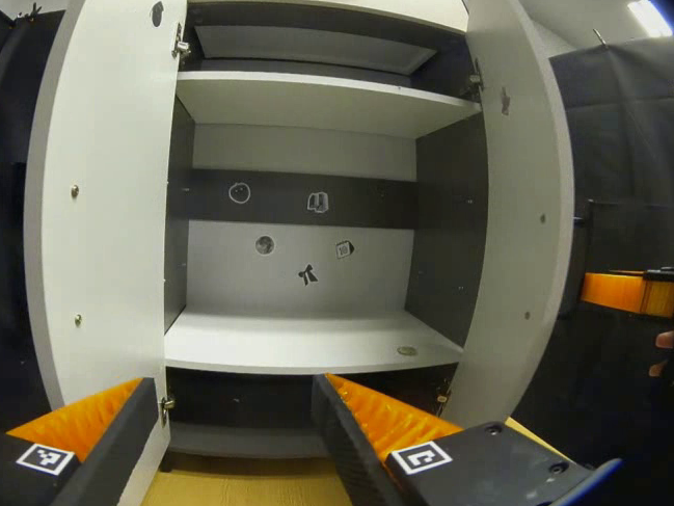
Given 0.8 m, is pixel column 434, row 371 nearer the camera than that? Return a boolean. True
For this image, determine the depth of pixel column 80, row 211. 0.169 m.
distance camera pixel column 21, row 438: 0.052 m.
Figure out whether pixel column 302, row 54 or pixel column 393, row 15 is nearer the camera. Pixel column 393, row 15.
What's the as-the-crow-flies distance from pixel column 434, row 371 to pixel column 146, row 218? 0.573 m.
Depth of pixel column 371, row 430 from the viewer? 0.102 m.
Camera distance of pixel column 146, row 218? 0.309 m.
